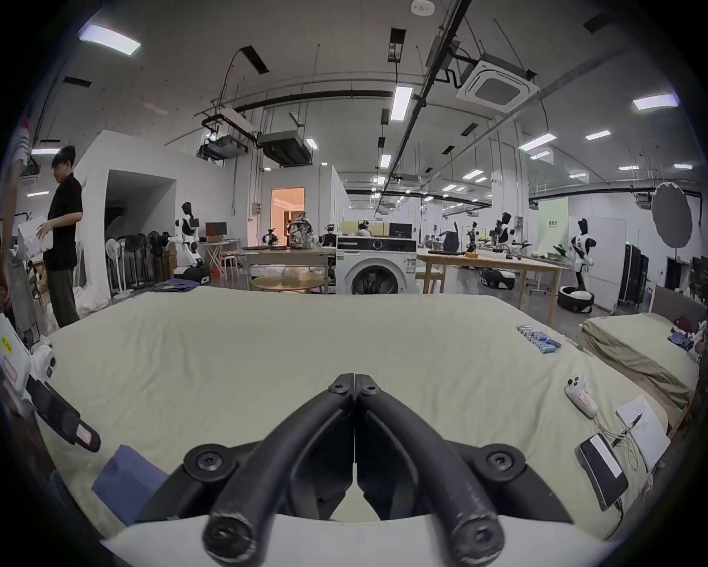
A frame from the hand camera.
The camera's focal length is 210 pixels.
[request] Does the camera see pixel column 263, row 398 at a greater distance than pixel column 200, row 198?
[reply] No.
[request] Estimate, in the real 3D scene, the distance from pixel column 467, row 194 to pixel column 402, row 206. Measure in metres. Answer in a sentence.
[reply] The direct distance between pixel column 467, row 194 and pixel column 402, row 206 works out to 2.90 m.
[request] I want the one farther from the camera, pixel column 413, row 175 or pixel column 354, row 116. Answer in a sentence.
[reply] Checking pixel column 413, row 175 against pixel column 354, row 116, the farther from the camera turns out to be pixel column 413, row 175.
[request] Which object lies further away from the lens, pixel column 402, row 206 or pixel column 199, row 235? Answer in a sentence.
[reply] Out of pixel column 402, row 206 and pixel column 199, row 235, the one further from the camera is pixel column 402, row 206.
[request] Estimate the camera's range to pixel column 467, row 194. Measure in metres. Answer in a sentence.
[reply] Seen from the camera, pixel column 467, row 194 lies at a depth of 7.47 m.
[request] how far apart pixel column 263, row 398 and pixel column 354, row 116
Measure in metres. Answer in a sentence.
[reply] Pixel column 263, row 398 and pixel column 354, row 116 are 8.23 m apart.
